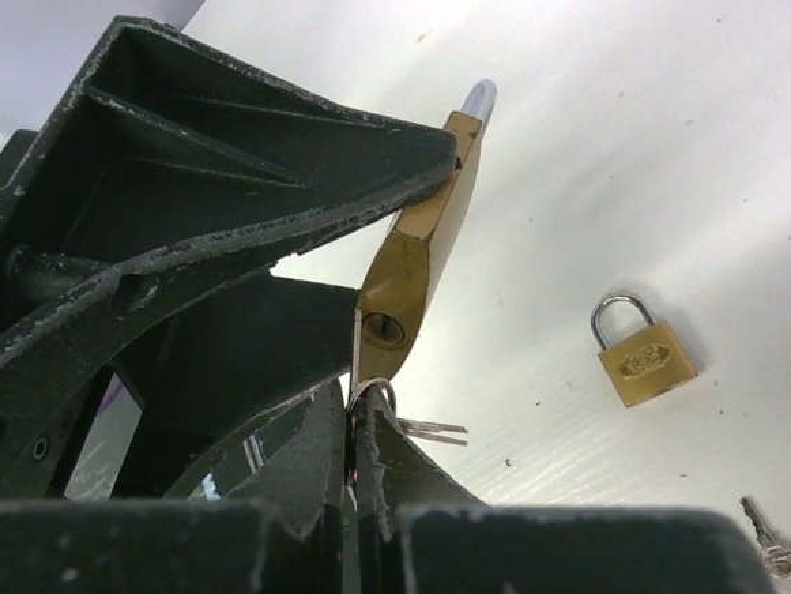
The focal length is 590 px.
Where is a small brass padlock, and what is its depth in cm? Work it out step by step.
Position in the image: (648, 367)
Opposite edges: (611, 295), (662, 392)
Size in pixels = sqrt((662 - 611)^2 + (392 - 295)^2) = 110 px
Actual size: about 5.9 cm
Distance from the camera = focal length * actual size / size in pixels = 590 * 5.9 / 110 = 31.6 cm
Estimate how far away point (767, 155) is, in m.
0.290
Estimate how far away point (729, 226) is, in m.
0.293
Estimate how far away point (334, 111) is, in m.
0.134
